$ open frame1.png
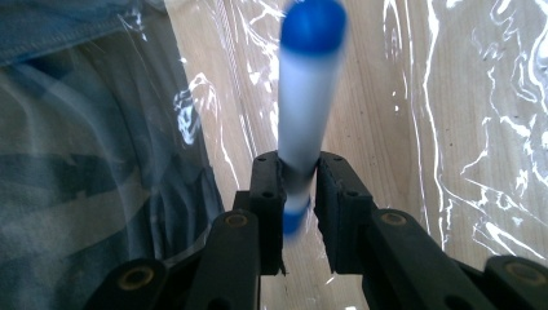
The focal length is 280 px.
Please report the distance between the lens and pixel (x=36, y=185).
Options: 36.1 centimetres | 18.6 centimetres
18.6 centimetres
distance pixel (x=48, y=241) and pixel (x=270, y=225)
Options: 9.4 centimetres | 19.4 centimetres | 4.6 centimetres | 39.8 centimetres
19.4 centimetres
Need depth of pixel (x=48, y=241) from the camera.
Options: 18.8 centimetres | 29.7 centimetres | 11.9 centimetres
18.8 centimetres
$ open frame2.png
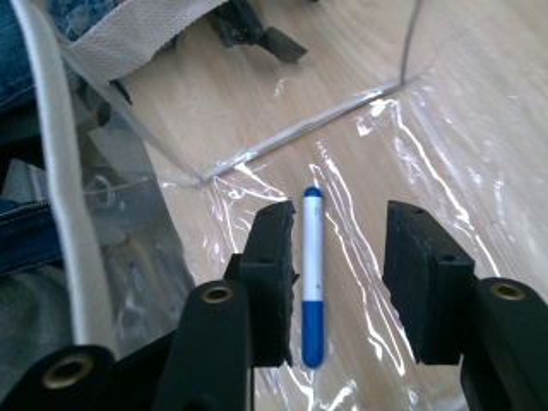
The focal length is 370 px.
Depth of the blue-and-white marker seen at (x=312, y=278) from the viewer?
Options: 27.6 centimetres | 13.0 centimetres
27.6 centimetres
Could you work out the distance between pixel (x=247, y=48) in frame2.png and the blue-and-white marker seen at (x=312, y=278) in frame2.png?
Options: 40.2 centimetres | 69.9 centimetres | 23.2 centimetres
23.2 centimetres
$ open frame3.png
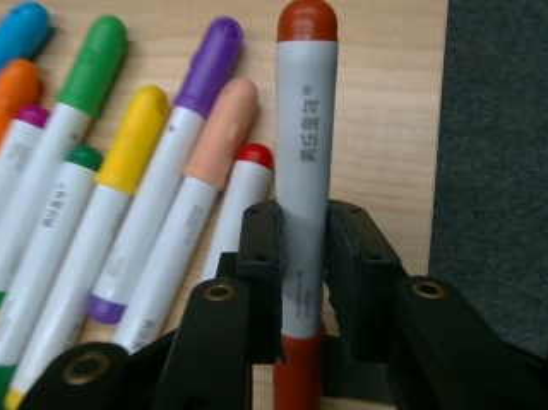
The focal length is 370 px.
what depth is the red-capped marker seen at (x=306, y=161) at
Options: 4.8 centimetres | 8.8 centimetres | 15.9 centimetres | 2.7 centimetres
8.8 centimetres
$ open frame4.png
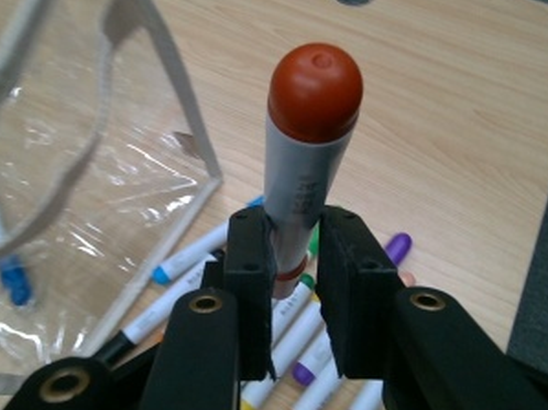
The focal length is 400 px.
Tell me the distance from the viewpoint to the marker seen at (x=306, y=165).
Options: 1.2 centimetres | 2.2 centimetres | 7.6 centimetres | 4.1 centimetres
7.6 centimetres
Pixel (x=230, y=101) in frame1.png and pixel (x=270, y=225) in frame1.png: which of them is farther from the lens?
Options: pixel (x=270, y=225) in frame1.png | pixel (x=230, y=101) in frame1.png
pixel (x=230, y=101) in frame1.png
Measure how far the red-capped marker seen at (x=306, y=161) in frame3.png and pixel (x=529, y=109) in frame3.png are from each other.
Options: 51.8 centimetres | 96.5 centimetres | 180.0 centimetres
96.5 centimetres
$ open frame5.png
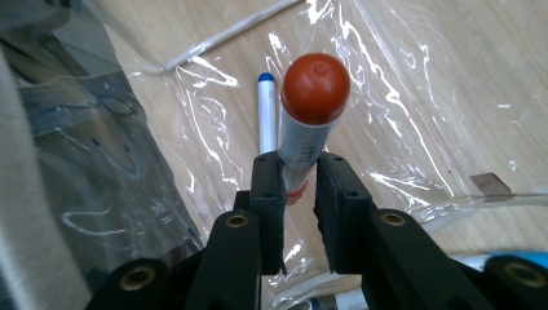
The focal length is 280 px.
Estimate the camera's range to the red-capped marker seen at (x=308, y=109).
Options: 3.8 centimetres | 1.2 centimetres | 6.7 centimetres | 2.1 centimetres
6.7 centimetres
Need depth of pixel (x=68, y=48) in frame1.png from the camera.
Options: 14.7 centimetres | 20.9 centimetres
20.9 centimetres
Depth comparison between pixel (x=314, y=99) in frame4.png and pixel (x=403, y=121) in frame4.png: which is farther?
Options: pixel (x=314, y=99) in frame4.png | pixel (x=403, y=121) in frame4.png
pixel (x=403, y=121) in frame4.png
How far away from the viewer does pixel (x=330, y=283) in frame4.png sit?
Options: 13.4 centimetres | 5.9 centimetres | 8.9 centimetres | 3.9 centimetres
8.9 centimetres
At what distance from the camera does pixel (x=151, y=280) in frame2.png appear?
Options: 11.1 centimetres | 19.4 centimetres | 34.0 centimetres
34.0 centimetres
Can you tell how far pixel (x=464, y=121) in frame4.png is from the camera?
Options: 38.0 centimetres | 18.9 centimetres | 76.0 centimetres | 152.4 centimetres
38.0 centimetres
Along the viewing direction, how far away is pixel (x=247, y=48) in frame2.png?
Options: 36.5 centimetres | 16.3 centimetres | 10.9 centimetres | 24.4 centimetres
36.5 centimetres
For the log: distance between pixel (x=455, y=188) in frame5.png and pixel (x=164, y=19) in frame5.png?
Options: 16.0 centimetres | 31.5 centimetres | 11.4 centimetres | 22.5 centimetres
31.5 centimetres
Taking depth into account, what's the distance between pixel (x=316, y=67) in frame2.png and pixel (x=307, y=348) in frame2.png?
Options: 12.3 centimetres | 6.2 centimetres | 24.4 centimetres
24.4 centimetres
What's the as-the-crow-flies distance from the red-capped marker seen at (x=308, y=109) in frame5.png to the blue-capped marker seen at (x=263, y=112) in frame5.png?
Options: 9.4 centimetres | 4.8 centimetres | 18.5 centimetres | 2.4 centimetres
18.5 centimetres
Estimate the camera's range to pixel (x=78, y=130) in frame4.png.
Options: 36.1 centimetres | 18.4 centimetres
36.1 centimetres
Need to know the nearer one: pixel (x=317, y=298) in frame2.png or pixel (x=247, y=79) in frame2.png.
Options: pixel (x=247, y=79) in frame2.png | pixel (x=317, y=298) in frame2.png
pixel (x=317, y=298) in frame2.png
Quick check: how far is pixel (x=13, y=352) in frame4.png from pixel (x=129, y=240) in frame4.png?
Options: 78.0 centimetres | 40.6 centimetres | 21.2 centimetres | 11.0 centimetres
11.0 centimetres
